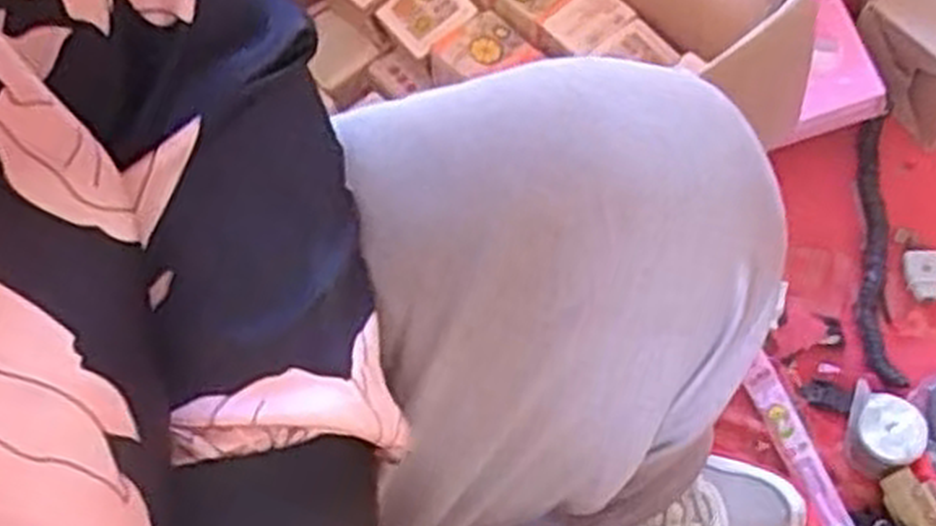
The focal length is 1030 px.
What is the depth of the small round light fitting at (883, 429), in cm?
72.6
